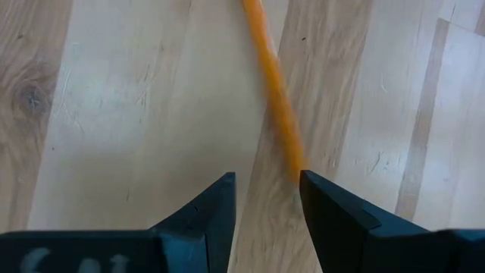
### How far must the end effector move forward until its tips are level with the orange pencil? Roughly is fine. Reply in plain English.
Roughly 2 centimetres.

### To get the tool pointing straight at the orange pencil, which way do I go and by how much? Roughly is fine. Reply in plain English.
About 1 centimetre to the right and 3 centimetres up.

